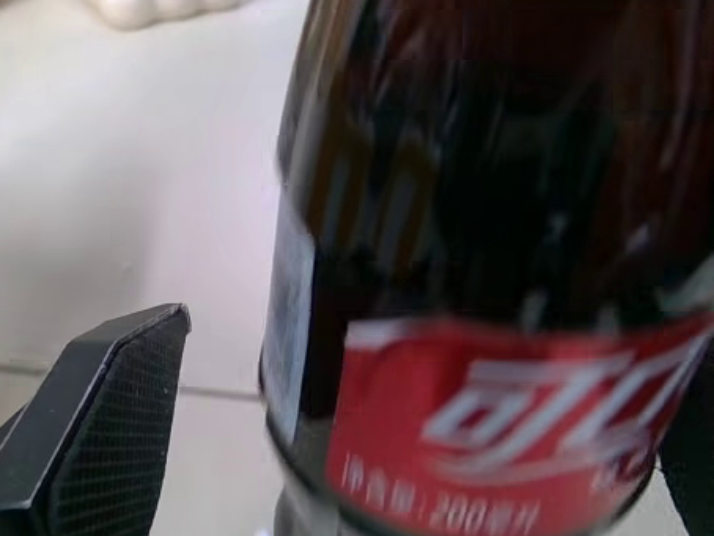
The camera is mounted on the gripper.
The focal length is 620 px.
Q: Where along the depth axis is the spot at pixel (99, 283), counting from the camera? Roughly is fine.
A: 8 inches
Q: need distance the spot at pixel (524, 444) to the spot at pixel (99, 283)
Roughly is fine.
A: 6 inches
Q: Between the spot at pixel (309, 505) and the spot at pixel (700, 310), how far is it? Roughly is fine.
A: 2 inches
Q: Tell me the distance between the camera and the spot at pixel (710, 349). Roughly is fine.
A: 3 inches
